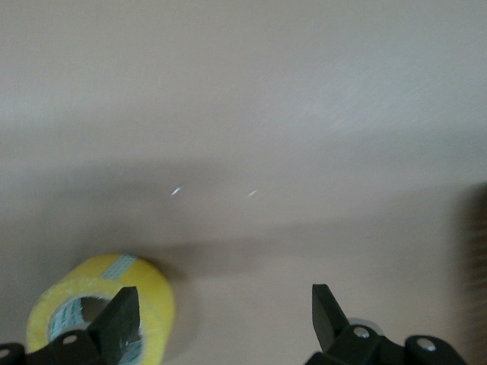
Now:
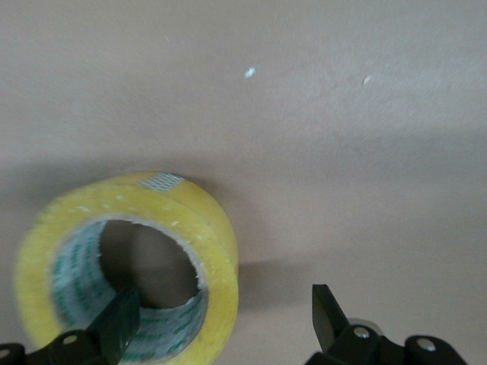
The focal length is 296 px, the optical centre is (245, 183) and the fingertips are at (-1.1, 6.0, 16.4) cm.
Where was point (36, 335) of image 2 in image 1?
out of view
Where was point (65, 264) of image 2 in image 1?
[57, 321]
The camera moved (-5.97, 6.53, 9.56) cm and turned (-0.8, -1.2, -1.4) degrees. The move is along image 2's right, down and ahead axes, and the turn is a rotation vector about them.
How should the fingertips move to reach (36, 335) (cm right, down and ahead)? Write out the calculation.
In image 1: out of view, so can't triangulate
Depth by eye ≈ 14.6 cm
Right of the camera ≈ -10.5 cm
Down from the camera ≈ 7.6 cm
From the fingertips = (right, down, depth) − fingertips = (-10.5, 7.6, 14.6) − (-1.1, 6.0, 16.4) = (-9.4, 1.6, -1.8) cm
Between the fingers? no
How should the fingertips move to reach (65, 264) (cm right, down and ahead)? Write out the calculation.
In image 1: (57, 321)
Lens distortion: small
Corrected for the turn = (57, 321) rotated by (0.8, 1.2, 1.4) degrees = (64, 310)
Disparity in y = 310 − 264 = 46 px
Pixels from centre = 310 − 183 = 127 px
Depth = (focal length × move down − pixels from centre × move ahead) / disparity = (296 × 6.53 − 127 × 9.56) / 46 = (1932.88 − 1214.12) / 46 = 718.76 / 46 = 15.6 cm
Right of the camera ≈ -9.6 cm
Down from the camera ≈ 4.3 cm
From the fingertips = (right, down, depth) − fingertips = (-9.6, 4.3, 15.6) − (-1.1, 6.0, 16.4) = (-8.5, -1.7, -0.8) cm
Between the fingers? no
